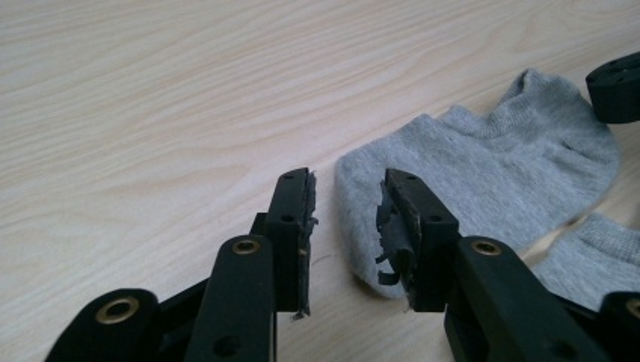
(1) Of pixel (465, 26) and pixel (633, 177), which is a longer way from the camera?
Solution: pixel (465, 26)
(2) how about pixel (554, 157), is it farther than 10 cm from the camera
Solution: yes
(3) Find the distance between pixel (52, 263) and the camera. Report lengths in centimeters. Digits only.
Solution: 13.4
